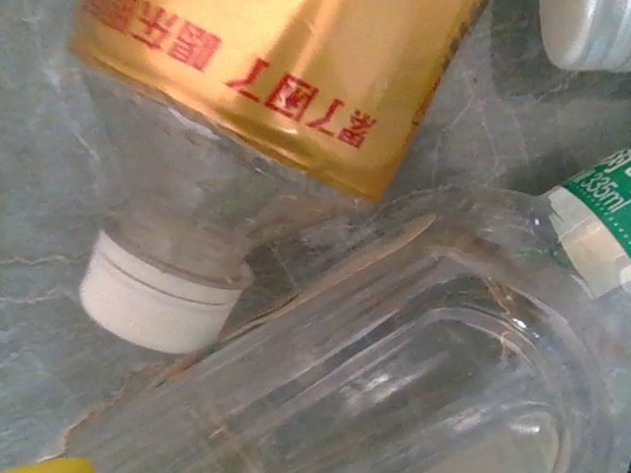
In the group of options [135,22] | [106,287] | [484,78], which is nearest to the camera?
[135,22]

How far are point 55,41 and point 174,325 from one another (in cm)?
8.9

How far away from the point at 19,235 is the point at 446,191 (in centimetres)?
11.7

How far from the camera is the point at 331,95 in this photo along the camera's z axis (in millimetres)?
80

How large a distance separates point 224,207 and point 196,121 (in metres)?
0.02

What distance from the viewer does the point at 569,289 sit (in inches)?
3.48

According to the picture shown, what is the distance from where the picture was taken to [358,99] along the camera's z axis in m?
0.08

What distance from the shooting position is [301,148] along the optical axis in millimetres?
83

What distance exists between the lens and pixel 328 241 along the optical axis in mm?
144

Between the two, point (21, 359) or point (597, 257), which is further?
point (21, 359)

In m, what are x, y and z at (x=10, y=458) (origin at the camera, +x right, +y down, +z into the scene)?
(-0.093, 0.068, 0.165)

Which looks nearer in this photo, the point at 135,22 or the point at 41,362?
the point at 135,22

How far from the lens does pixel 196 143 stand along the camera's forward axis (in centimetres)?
8.6

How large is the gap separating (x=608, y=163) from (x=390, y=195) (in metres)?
0.05

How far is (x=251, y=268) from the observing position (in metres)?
0.15

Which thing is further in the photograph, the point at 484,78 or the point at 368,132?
the point at 484,78

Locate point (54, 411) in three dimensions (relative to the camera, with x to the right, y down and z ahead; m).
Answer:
(-0.077, 0.052, 0.161)

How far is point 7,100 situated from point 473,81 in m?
0.12

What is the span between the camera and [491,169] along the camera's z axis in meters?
0.14

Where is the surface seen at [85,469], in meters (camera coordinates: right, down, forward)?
(-0.040, 0.040, 0.093)

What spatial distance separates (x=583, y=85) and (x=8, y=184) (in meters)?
0.15

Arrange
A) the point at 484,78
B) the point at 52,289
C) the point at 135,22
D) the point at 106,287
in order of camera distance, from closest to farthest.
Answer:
the point at 135,22 → the point at 106,287 → the point at 484,78 → the point at 52,289

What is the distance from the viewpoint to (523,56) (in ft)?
0.43
